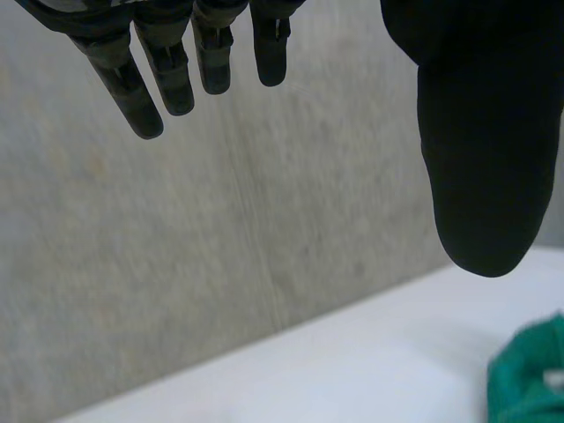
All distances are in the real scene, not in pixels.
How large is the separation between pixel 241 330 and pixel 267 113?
1.436ft

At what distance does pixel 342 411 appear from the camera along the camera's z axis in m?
0.45

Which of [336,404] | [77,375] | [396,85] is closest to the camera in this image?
[336,404]

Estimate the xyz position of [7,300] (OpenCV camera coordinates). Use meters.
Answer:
(-0.452, 0.141, 0.562)

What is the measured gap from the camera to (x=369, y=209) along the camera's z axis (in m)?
0.78

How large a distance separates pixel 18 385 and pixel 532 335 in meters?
0.76

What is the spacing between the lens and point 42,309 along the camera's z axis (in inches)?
22.76

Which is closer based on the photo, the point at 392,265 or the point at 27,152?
the point at 27,152

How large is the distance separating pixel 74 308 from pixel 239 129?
43.9 cm

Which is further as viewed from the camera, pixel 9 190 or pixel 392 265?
pixel 392 265

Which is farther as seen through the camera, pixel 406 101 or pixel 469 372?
pixel 406 101

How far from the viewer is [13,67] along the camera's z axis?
55.4cm

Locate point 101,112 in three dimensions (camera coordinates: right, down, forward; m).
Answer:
(-0.315, -0.178, 0.598)

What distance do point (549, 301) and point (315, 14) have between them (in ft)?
2.34

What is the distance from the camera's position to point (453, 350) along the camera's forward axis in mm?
524

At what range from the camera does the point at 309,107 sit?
0.72 metres

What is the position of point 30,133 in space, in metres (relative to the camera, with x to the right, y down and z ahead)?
(-0.416, -0.134, 0.565)

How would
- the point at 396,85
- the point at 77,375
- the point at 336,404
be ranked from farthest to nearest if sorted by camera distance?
the point at 396,85
the point at 77,375
the point at 336,404

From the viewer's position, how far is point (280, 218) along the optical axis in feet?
2.33

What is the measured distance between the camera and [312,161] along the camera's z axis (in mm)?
731

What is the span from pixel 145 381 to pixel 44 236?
31.3 cm

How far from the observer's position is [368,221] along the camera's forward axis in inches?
30.71

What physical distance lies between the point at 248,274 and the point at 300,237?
5.27 inches
